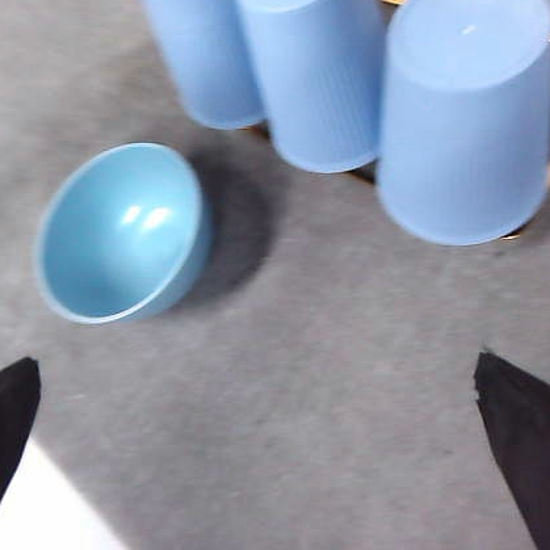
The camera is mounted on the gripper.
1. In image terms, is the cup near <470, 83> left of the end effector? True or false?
false
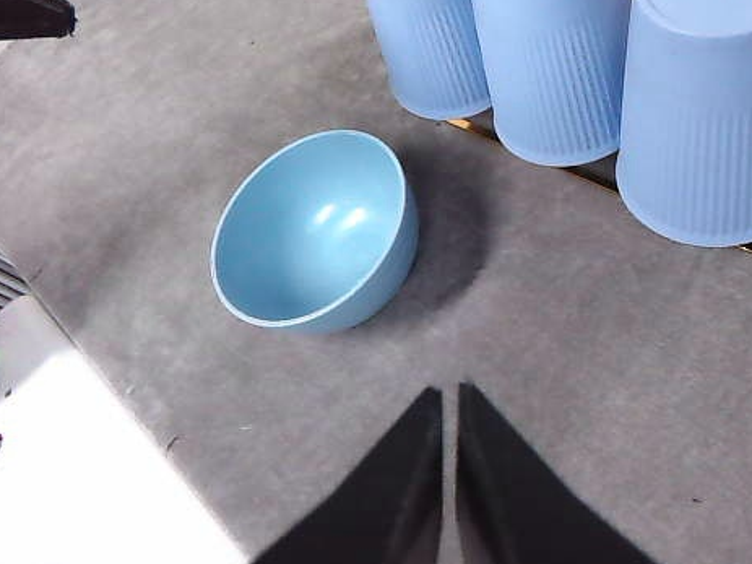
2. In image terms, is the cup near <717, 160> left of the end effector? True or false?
false
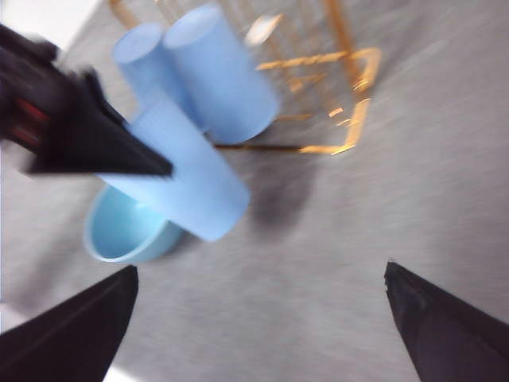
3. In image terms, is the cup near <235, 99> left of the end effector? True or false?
true
